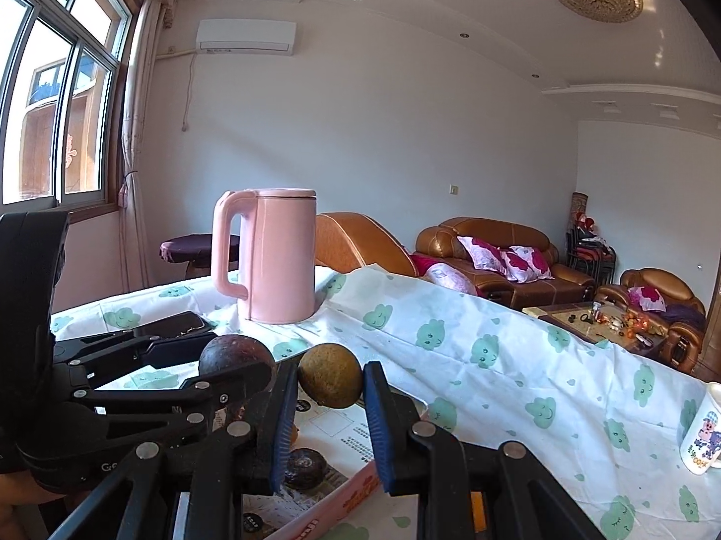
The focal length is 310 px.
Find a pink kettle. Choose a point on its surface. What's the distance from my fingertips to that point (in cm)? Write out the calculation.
Where the fingertips would meet: at (330, 376), depth ≈ 12.9 cm
Pink kettle: at (275, 289), depth ≈ 48.1 cm
Forward = object depth − fingertip depth = 48.1 − 12.9 = 35.2 cm
Right of the fingertips ≈ -8.4 cm
Down from the fingertips ≈ -4.1 cm
Straight-line distance = √(forward² + right² + down²) = √(35.2² + (-8.4)² + (-4.1)²) = 36.4 cm
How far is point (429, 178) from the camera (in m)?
2.67
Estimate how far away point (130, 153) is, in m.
1.60
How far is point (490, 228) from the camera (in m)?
2.75
